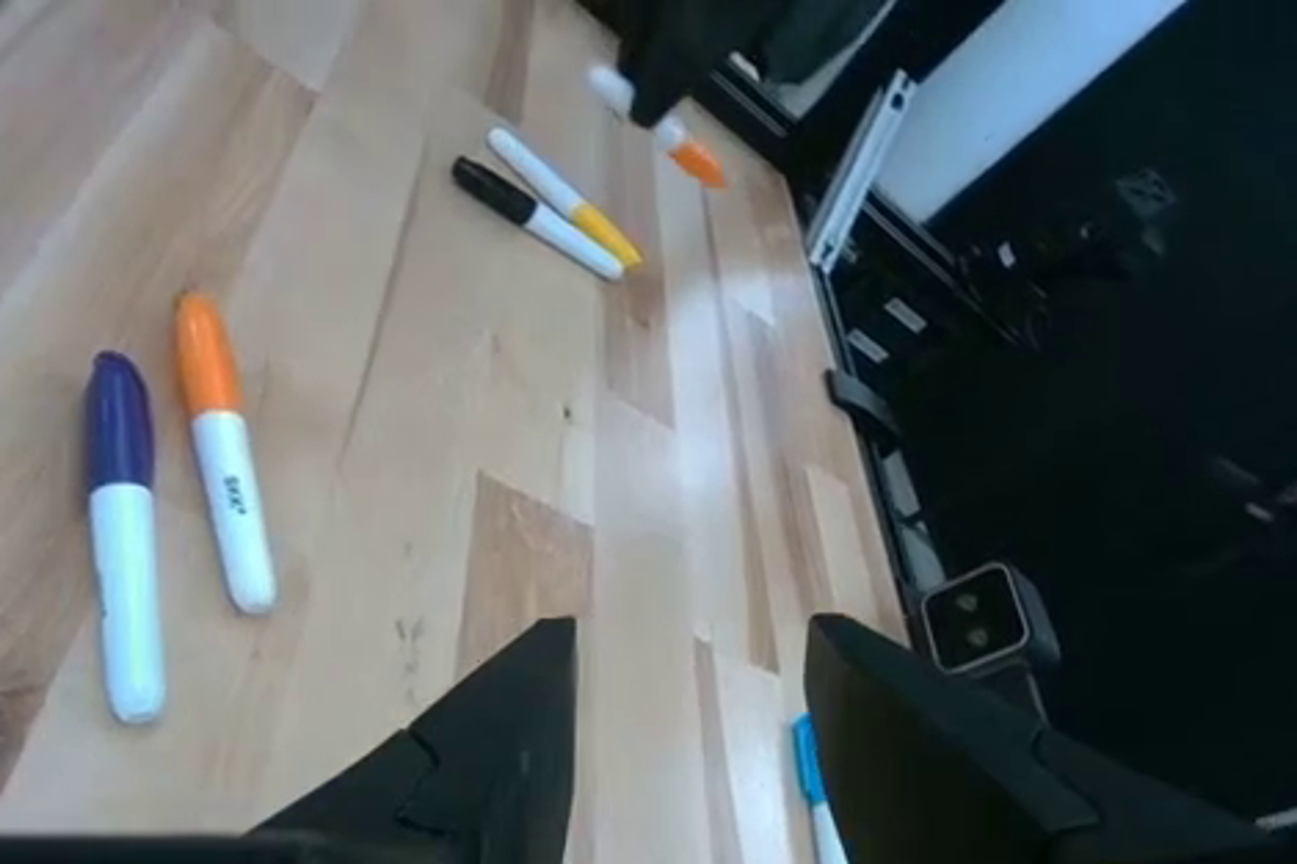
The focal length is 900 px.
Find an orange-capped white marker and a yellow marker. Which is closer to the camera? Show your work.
Orange-capped white marker: at (205, 349), depth: about 22.7 cm
Yellow marker: at (542, 178), depth: about 40.3 cm
Comparison: 22.7 < 40.3
Answer: orange-capped white marker
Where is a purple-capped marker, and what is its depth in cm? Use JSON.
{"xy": [120, 409], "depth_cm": 20.1}
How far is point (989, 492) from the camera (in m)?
2.48
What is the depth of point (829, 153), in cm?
66.5
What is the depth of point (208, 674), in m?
0.19
